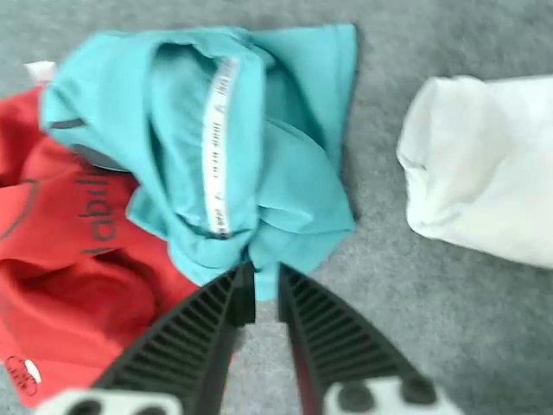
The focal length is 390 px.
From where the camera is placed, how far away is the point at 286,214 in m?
0.227

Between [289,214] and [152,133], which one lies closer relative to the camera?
[152,133]

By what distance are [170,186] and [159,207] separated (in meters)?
0.014

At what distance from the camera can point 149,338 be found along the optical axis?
0.093 m

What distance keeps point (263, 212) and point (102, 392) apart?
0.514 feet

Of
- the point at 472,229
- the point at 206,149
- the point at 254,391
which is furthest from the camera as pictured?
the point at 254,391

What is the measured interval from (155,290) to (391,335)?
160mm

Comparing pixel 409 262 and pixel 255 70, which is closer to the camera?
pixel 255 70

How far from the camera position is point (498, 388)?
254 millimetres

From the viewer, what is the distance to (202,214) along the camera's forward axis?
0.204 m

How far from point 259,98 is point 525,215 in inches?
7.10

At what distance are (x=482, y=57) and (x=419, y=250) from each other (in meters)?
0.134

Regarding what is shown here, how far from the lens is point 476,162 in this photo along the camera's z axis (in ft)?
0.803

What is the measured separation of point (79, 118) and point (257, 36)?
0.132m

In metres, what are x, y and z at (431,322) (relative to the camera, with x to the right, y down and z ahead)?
(0.105, 0.077, 0.262)

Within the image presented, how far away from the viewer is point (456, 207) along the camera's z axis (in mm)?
248

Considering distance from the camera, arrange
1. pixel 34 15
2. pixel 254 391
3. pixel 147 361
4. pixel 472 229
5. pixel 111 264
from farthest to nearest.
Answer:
1. pixel 34 15
2. pixel 254 391
3. pixel 472 229
4. pixel 111 264
5. pixel 147 361

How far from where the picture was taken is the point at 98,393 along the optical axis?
0.075 meters

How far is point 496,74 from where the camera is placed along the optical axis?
0.842 feet

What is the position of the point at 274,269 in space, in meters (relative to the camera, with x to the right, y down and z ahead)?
(-0.001, 0.037, 0.239)

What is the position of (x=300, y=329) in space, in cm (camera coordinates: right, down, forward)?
(0.6, 3.0, 9.8)

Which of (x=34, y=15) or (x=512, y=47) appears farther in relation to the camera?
(x=34, y=15)

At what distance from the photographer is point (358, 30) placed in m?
0.274
